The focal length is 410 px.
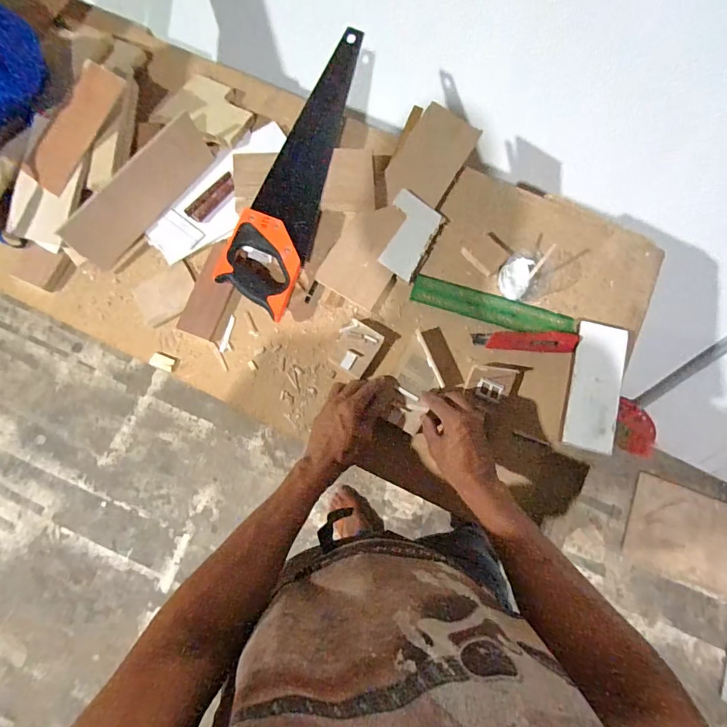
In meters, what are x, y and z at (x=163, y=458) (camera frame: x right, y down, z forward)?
(-0.679, 0.324, 1.399)

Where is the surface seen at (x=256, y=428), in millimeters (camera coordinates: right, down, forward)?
(-366, 222, 1403)

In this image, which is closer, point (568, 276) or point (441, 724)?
point (441, 724)

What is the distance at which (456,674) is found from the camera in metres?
0.25

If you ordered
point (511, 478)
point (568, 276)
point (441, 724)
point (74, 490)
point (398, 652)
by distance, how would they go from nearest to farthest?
point (441, 724)
point (398, 652)
point (511, 478)
point (568, 276)
point (74, 490)

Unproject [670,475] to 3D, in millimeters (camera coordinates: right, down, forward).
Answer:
(1082, 394, 1451)

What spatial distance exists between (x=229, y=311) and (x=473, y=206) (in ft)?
1.44

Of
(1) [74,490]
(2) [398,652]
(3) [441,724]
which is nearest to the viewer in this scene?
(3) [441,724]

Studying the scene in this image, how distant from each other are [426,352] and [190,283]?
379mm

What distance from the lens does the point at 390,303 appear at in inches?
25.64

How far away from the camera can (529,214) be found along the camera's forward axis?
68.3 centimetres

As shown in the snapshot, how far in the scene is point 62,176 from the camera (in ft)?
1.95

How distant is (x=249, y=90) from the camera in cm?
73.9

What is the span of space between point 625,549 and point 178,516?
1504 millimetres

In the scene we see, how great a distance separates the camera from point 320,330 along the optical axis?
0.64 meters

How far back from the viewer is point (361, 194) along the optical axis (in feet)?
2.16

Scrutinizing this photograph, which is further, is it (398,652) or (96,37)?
(96,37)

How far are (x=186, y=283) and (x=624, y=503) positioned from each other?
1528mm

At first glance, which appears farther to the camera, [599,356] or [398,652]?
[599,356]

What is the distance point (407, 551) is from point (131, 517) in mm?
1287

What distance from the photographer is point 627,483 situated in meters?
1.43

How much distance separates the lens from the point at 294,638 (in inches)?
11.47

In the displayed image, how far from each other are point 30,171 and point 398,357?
602 mm
